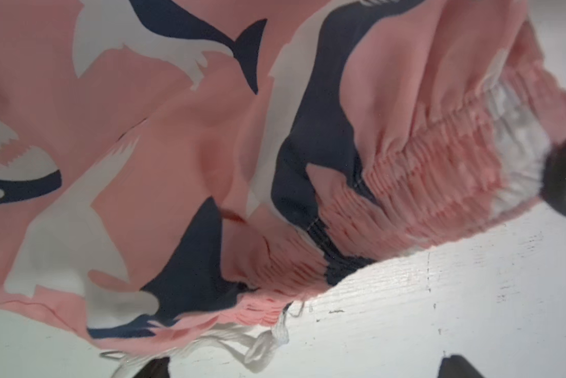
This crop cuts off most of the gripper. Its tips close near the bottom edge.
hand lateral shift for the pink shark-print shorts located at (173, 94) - Left: 3.0 inches.
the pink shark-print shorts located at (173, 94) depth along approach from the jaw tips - 5.1 inches.
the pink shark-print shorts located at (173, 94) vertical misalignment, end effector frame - Up: 1.5 inches.
